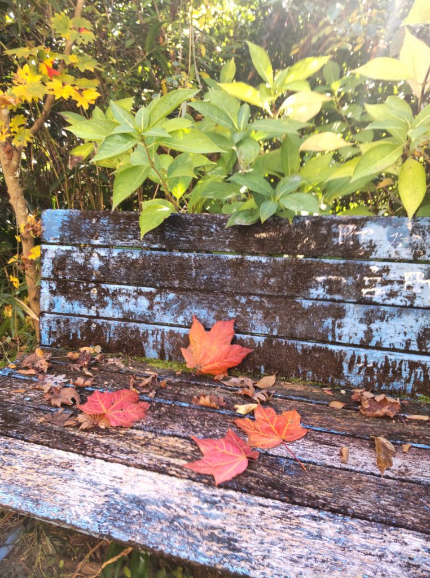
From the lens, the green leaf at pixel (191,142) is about 73.7 centimeters away.
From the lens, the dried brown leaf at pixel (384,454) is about 60.5 centimeters away.
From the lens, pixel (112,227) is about 88.3 centimeters away.
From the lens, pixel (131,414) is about 68.3 centimeters away.
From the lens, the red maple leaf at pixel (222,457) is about 58.8 centimeters away.
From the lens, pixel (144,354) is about 91.6 centimeters away.
